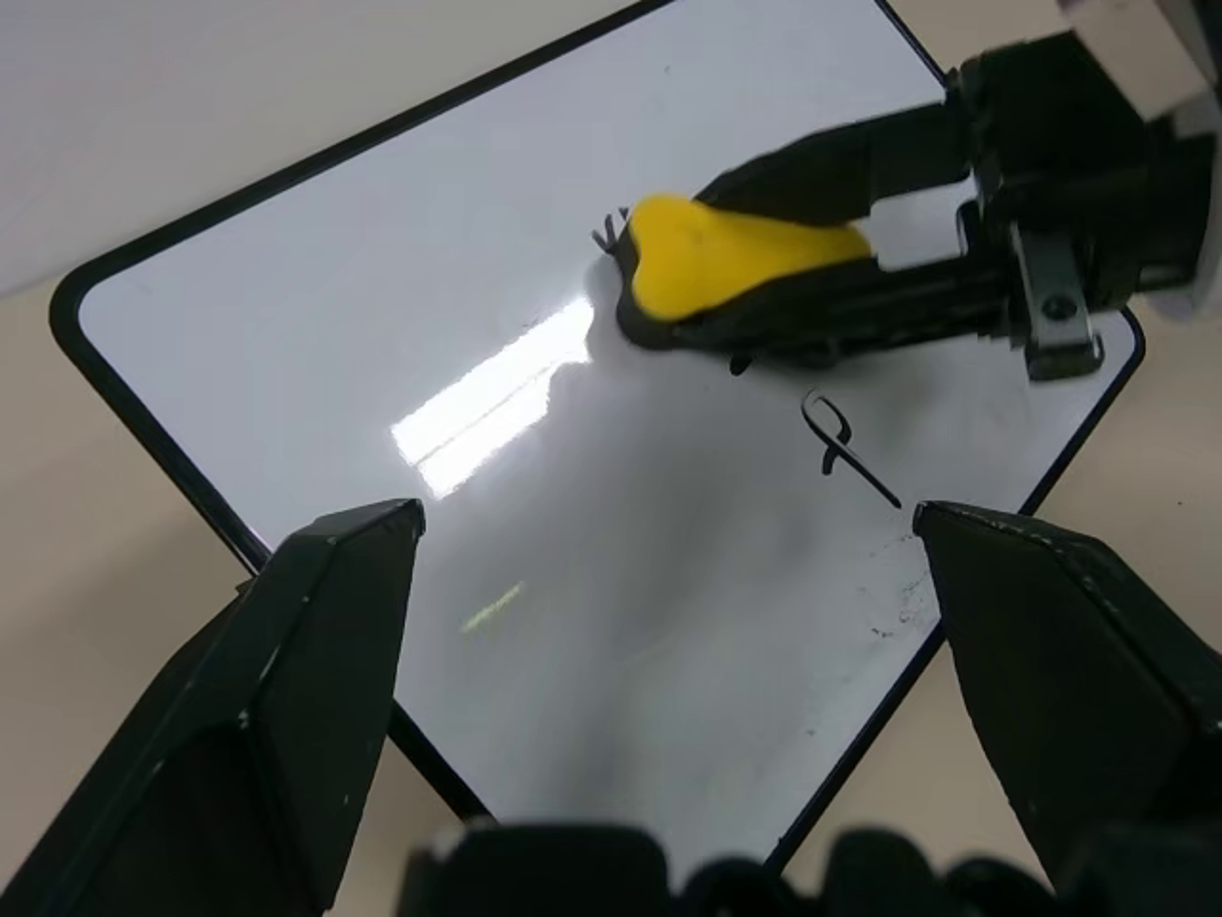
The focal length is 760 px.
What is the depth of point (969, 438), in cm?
20.9
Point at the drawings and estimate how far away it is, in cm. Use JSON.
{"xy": [831, 430], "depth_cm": 19.6}
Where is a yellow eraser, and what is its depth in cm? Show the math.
Pixel: (736, 268)
Endpoints: (636, 258), (867, 258)
Span in the image = 867 - 636 = 231 px
Actual span ≈ 5.3 cm
Distance = focal length · actual span / span in the image = 760 · 5.3 / 231 = 17.4 cm
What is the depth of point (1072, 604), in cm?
7.2
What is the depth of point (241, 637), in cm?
6.3
